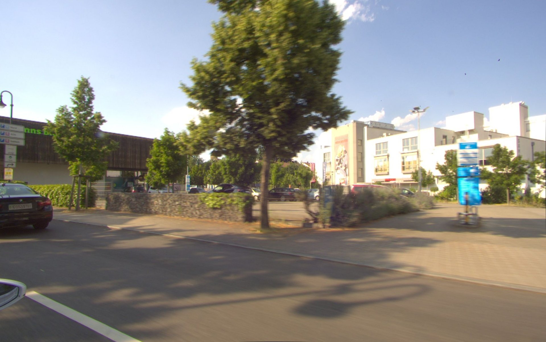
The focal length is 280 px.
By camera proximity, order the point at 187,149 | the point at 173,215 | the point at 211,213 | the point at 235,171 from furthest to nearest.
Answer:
the point at 235,171 → the point at 173,215 → the point at 211,213 → the point at 187,149

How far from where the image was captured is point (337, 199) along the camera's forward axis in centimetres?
948

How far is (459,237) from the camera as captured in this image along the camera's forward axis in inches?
291

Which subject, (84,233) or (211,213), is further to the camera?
(211,213)

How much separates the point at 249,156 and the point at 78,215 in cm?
755

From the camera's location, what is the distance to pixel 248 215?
31.1 ft

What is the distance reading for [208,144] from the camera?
28.7 feet

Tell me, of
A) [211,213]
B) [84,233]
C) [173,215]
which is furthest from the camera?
[173,215]

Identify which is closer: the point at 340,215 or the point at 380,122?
the point at 340,215

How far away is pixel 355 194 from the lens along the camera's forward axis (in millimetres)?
10185

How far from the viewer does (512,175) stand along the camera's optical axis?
31639 mm

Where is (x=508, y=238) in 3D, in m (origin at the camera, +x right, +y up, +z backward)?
(6.16, -1.57, -7.31)

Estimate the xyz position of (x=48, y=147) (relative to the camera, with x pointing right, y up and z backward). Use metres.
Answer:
(-31.02, 3.85, -38.48)

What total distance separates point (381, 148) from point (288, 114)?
57.1 metres

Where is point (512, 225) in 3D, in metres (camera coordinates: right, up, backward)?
(9.18, -1.81, -10.70)

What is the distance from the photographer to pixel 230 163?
2772cm

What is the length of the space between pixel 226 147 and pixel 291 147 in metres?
2.46

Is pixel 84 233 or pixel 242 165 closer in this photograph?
pixel 84 233

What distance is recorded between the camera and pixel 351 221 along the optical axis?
871 cm

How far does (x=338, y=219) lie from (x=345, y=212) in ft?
1.11

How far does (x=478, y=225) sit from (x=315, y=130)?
6.30 m

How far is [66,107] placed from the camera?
493 inches

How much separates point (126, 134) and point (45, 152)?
1170cm
